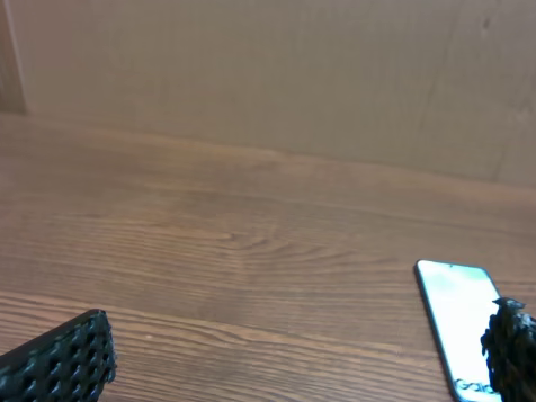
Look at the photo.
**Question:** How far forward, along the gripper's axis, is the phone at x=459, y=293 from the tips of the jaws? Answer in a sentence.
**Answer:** Only counting the approach direction, the phone at x=459, y=293 is forward of the fingertip plane by 8.2in.

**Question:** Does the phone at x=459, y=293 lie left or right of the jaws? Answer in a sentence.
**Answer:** Measured against the claw, the phone at x=459, y=293 lies right.

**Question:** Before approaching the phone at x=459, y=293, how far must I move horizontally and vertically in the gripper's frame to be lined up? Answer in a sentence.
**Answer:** In the gripper's frame, pointing the fingers straight at the phone at x=459, y=293 calls for a shift of 6.5in to the right and 6.5in down.

